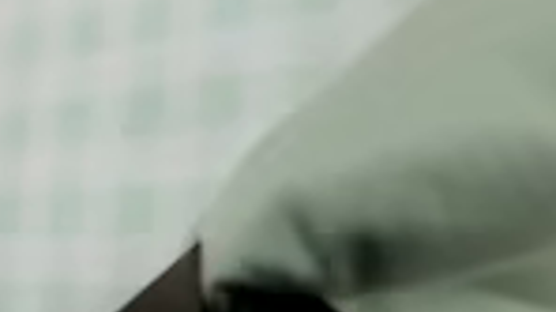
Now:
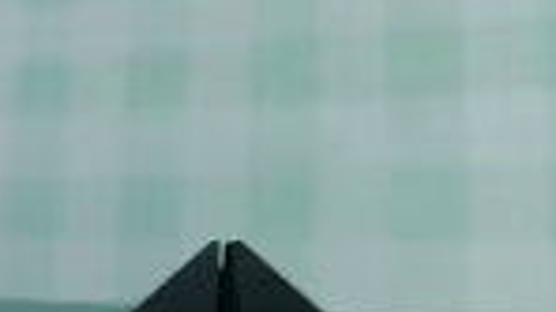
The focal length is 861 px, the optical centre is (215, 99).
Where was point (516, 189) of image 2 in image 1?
out of view
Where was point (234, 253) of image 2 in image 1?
on the gripper
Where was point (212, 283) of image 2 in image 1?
on the gripper
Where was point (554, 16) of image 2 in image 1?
out of view
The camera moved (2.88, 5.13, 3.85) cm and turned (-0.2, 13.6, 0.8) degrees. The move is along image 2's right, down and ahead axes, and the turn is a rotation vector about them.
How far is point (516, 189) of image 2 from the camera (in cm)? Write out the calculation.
Match in image 1: out of view, so can't triangulate
Depth ~ 44.4 cm
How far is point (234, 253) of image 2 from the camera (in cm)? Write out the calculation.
Match in image 1: it moves with the camera, so can't triangulate
Depth ~ 18.5 cm
